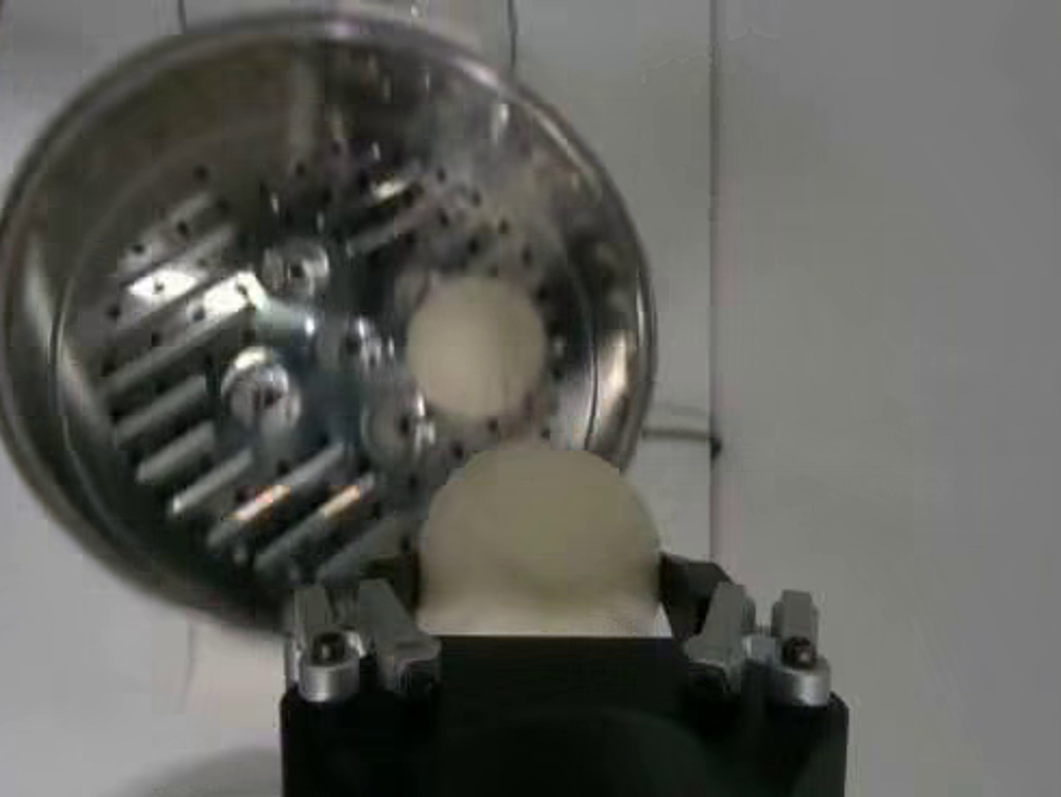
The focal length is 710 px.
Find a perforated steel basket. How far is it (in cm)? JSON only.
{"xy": [304, 167], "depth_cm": 38.8}
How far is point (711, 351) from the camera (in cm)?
61.1
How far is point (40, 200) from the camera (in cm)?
30.8
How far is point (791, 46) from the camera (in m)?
0.72
